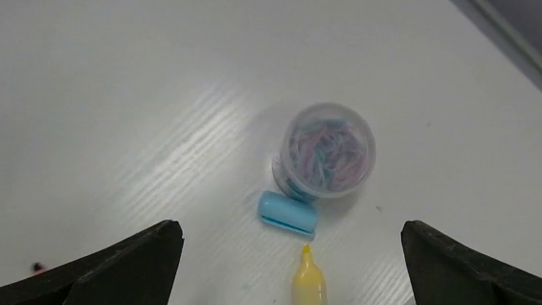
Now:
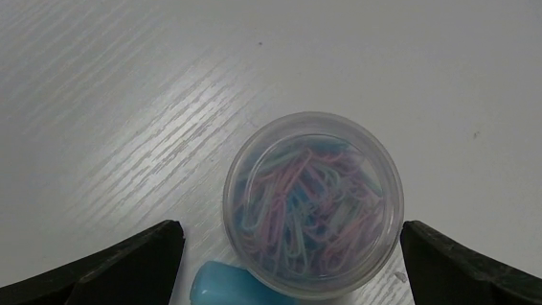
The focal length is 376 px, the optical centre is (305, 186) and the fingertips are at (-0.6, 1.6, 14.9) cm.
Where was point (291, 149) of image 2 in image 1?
[315, 124]
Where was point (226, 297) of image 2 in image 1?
[278, 207]
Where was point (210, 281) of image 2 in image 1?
[268, 199]
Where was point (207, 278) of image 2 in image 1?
[266, 197]
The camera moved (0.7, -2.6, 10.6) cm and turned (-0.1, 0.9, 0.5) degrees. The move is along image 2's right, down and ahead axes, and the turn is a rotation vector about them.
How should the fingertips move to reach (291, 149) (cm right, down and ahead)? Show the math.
Match in image 1: (315, 124)
Lens distortion: small
Corrected for the turn = (315, 124) rotated by (0.1, -0.9, -0.5) degrees = (309, 123)
Shift in y = 123 - 149 = -26 px
Pixels from centre = 123 - 186 = -63 px
Depth = (focal length * move down - pixels from centre * move ahead) / shift = (376 * (-2.6) - (-63) * 10.6) / (-26) = (-977.6 - (-667.8)) / (-26) = -309.8 / (-26) = 11.9 cm
Right of the camera = (x - centre x) * depth / focal length = (291 - 305) * 11.9 / 376 = -0.4 cm
Down from the camera = (y - centre y) * depth / focal length = (149 - 186) * 11.9 / 376 = -1.2 cm
Offset = (right, down, depth) - fingertips = (-0.4, -1.2, 11.9) - (-0.6, 1.6, 14.9) = (0.2, -2.8, -3.0) cm
Would closing now pinch that exact spot? no
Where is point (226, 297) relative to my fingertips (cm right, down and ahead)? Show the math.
Match in image 1: (278, 207)
Lens distortion: small
Corrected for the turn = (278, 207) rotated by (0.1, -0.9, -0.5) degrees = (272, 207)
Shift in y = 207 - 297 = -90 px
Pixels from centre = 207 - 186 = 21 px
Depth = (focal length * move down - pixels from centre * move ahead) / shift = (376 * (-2.6) - 21 * 10.6) / (-90) = (-977.6 - 222.6) / (-90) = -1200.2 / (-90) = 13.3 cm
Right of the camera = (x - centre x) * depth / focal length = (226 - 305) * 13.3 / 376 = -2.8 cm
Down from the camera = (y - centre y) * depth / focal length = (297 - 186) * 13.3 / 376 = 3.9 cm
Offset = (right, down, depth) - fingertips = (-2.8, 3.9, 13.3) - (-0.6, 1.6, 14.9) = (-2.2, 2.3, -1.6) cm
Would closing now pinch that exact spot? maybe
